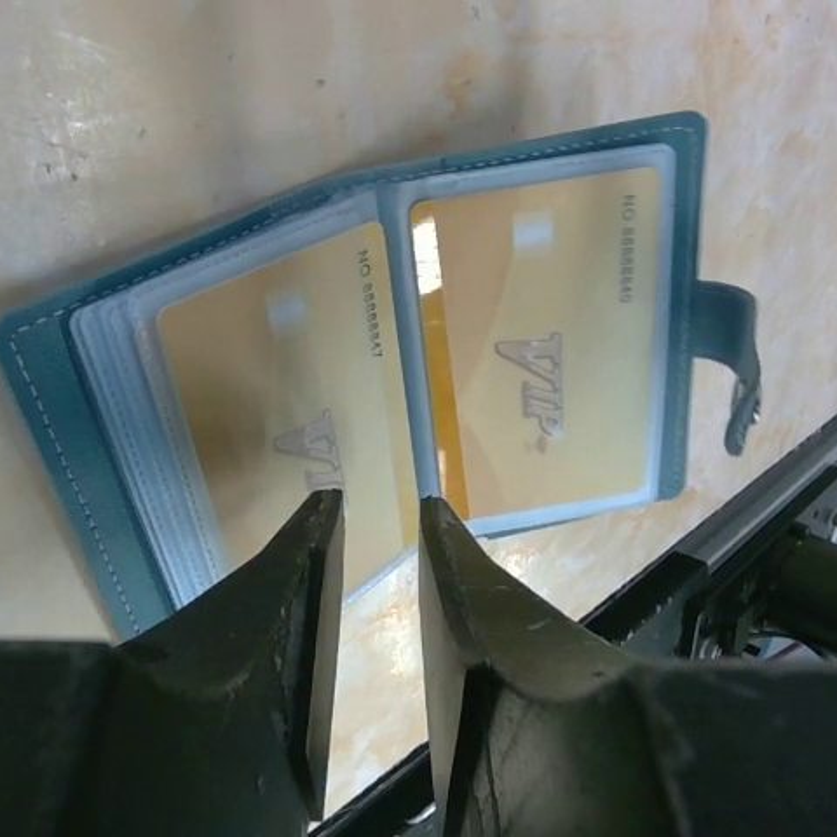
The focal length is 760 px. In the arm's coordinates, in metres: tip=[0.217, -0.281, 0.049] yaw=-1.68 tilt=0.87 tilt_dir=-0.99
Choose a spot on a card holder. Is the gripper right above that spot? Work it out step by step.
Card holder: pixel (426, 332)
Where the gripper would land: (304, 479)
Error right in the image ≈ 0.031 m
Error up in the image ≈ 0.030 m
Image right, in the arm's axes = (cos(yaw), sin(yaw)) = (cos(-1.68), sin(-1.68)) = (-0.109, -0.994)
Image up, in the arm's axes = (-sin(yaw), cos(yaw)) = (0.994, -0.109)
Move = error right × image right + error up × image up = 0.031 × (-0.109, -0.994) + 0.030 × (0.994, -0.109) = (0.026, -0.034) m
New position = tip + move = (0.217, -0.281) + (0.026, -0.034) = (0.243, -0.315) m
Length of the move = √(0.026² + (-0.034)²) = 0.043 m
Lined up (within 0.02 m)? 0.043 ≥ 0.02, so no
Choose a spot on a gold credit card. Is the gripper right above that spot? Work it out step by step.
Gold credit card: pixel (278, 340)
Where the gripper would land: (304, 479)
Error right in the image ≈ -0.006 m
Error up in the image ≈ 0.033 m
Image right, in the arm's axes = (cos(yaw), sin(yaw)) = (cos(-1.68), sin(-1.68)) = (-0.109, -0.994)
Image up, in the arm's axes = (-sin(yaw), cos(yaw)) = (0.994, -0.109)
Move = error right × image right + error up × image up = -0.006 × (-0.109, -0.994) + 0.033 × (0.994, -0.109) = (0.033, 0.002) m
New position = tip + move = (0.217, -0.281) + (0.033, 0.002) = (0.250, -0.279) m
Length of the move = √(0.033² + 0.002²) = 0.033 m
Lined up (within 0.02 m)? 0.033 ≥ 0.02, so no
